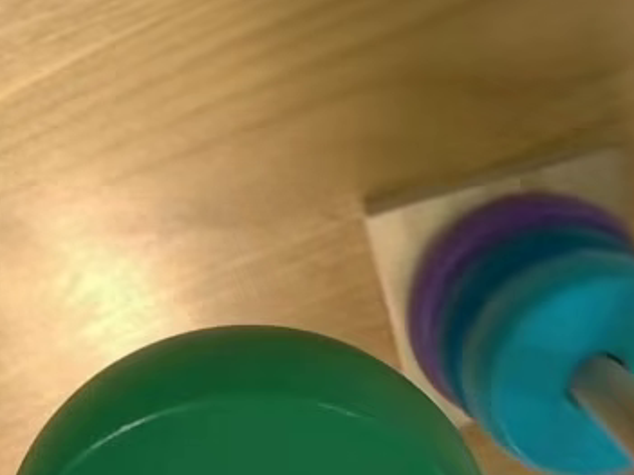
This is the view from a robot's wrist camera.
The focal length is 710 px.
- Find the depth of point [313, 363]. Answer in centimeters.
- 7.5cm.
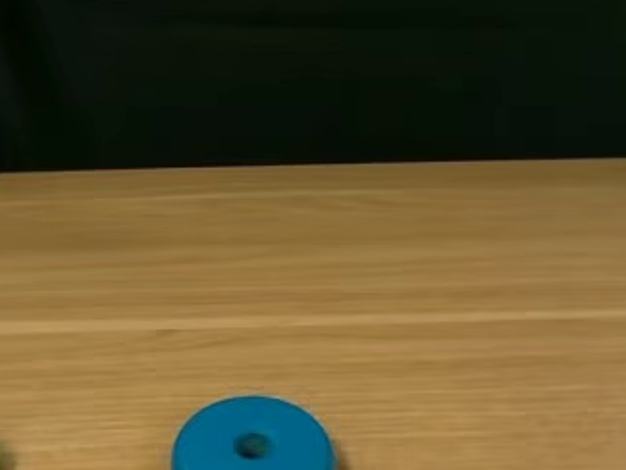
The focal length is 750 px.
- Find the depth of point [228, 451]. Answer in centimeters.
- 30.4cm.
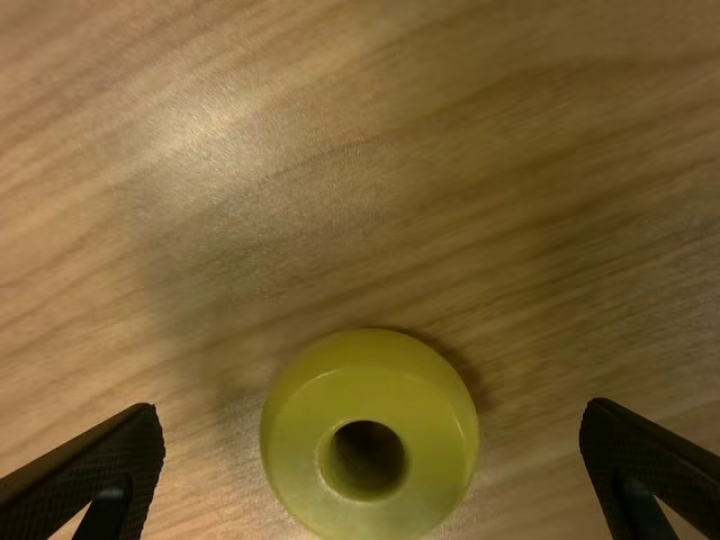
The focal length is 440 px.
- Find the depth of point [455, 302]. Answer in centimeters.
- 10.2cm.
